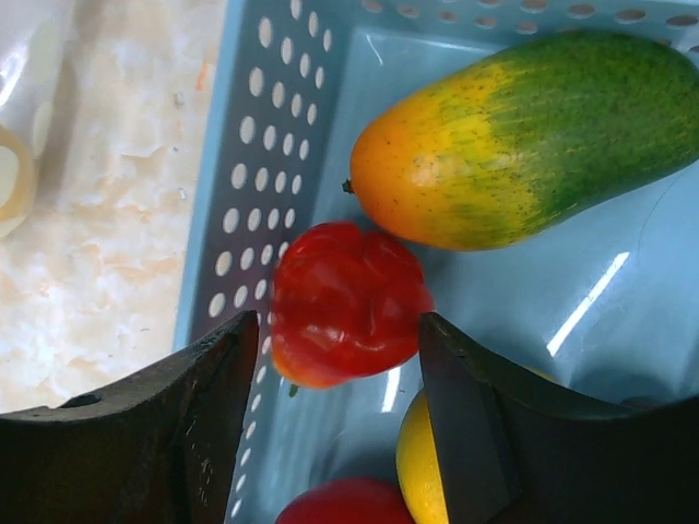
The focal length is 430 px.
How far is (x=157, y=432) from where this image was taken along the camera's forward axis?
69mm

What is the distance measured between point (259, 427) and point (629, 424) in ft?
0.652

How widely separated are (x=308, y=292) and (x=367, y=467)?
0.377 ft

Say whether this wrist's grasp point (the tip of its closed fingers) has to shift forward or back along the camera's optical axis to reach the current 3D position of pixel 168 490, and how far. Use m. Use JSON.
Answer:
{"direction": "back", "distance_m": 0.075}

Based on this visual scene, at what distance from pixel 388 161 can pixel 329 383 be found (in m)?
0.084

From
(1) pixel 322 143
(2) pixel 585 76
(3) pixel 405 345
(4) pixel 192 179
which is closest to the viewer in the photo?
(2) pixel 585 76

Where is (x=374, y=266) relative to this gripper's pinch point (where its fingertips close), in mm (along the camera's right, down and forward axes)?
(13, -20, 8)

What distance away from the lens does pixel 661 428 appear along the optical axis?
0.136 feet

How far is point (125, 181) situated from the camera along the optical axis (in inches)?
9.08

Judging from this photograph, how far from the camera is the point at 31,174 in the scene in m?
0.244

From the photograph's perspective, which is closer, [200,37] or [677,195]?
[677,195]

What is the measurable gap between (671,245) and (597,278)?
3.0cm

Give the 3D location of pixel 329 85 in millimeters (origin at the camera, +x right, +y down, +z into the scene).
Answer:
(-9, -78, 185)

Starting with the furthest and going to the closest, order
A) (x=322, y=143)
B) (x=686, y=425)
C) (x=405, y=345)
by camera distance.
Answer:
1. (x=322, y=143)
2. (x=405, y=345)
3. (x=686, y=425)

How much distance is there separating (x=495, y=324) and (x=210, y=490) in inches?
5.42

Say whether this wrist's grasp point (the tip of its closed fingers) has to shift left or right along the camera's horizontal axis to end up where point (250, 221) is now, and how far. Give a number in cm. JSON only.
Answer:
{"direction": "left", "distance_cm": 3.2}

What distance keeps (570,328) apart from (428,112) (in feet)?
0.370

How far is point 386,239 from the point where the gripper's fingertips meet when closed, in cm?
4.1

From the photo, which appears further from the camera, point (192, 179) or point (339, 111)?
point (192, 179)

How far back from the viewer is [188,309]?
0.446 ft

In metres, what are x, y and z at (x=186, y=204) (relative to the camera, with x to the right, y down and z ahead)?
(-0.086, -0.032, 0.224)

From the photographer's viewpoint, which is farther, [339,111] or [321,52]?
[339,111]

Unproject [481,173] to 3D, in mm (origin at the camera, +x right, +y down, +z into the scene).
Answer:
(41, -29, 133)

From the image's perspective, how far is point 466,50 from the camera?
0.577 feet

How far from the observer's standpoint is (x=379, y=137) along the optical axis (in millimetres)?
148

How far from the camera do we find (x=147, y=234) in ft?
0.760

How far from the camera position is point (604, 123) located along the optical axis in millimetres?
126
